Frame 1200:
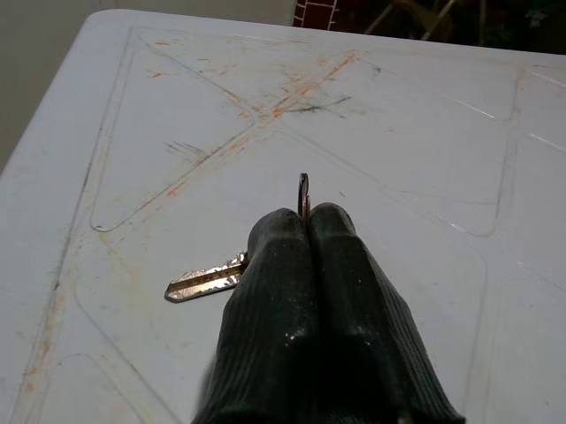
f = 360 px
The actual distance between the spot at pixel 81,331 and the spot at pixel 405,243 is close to 11 centimeters.
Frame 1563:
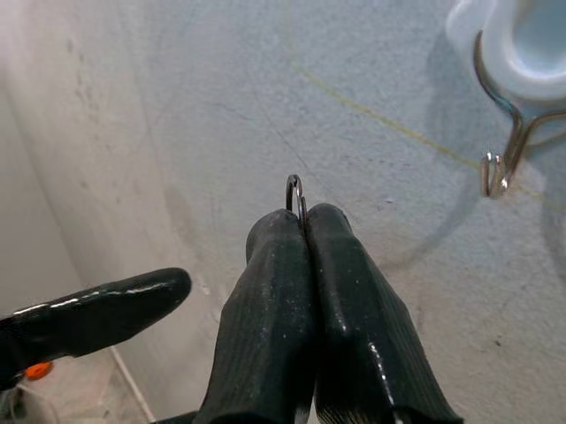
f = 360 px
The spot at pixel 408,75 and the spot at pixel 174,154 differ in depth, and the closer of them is the spot at pixel 408,75.
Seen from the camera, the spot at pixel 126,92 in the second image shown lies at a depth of 32 centimeters.
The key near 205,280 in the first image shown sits 11 centimeters from the camera.
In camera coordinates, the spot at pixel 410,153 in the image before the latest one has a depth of 18 centimeters.
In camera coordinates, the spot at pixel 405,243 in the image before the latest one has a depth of 14 centimeters.
